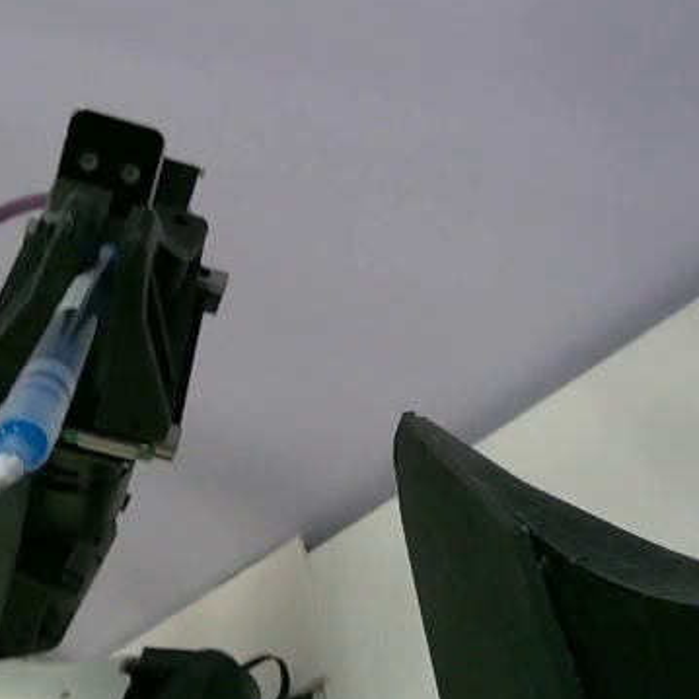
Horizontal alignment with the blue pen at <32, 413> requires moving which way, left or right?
left
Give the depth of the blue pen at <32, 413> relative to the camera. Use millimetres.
around 124 mm
